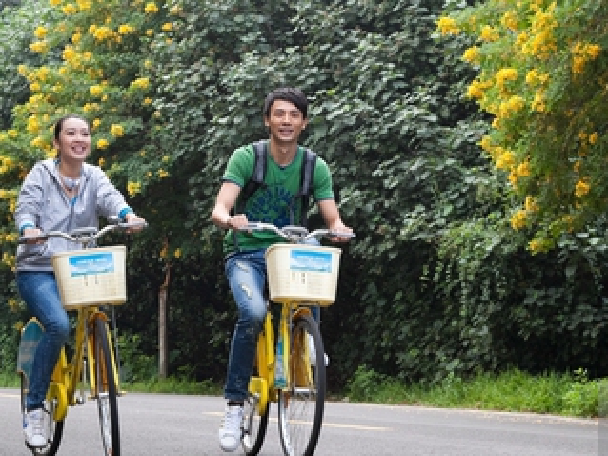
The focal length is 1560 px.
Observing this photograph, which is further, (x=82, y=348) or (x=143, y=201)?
(x=143, y=201)

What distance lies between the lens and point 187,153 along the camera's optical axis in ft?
71.9

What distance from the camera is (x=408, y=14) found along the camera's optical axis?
20.9 m

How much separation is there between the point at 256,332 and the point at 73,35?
1680cm

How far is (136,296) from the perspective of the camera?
28013 millimetres

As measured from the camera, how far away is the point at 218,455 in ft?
29.0

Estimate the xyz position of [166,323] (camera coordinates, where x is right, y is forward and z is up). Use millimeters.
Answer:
(-2227, 25482, -1543)

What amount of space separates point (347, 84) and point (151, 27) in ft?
13.0

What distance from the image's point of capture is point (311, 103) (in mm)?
20572

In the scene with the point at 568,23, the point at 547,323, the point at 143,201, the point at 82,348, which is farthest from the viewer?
the point at 143,201

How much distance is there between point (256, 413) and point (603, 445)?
7.85 ft

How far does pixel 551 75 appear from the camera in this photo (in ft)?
42.8

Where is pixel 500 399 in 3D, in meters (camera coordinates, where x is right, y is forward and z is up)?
(2.05, 16.42, -1.78)

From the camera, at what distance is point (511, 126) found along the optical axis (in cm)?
1367

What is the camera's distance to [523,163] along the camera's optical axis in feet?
44.9

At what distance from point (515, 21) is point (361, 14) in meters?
7.99

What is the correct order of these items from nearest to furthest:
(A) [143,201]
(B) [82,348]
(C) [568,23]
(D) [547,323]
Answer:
(B) [82,348] < (C) [568,23] < (D) [547,323] < (A) [143,201]

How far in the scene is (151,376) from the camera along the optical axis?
25.7 metres

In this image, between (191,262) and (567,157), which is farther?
(191,262)

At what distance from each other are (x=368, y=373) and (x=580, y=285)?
3997mm

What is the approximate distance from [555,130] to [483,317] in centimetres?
519

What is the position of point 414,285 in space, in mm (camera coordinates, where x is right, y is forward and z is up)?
(1434, 20360, -739)

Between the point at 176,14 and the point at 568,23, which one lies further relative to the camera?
the point at 176,14
